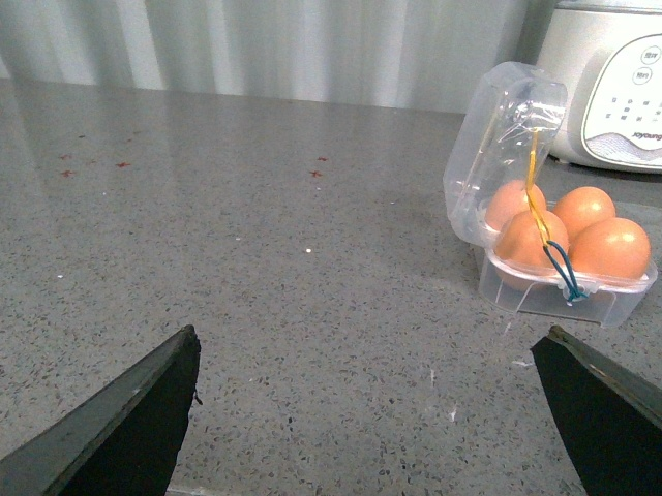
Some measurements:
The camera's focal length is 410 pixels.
The smooth orange-brown egg at (x=612, y=248) is positioned to the gripper's right.
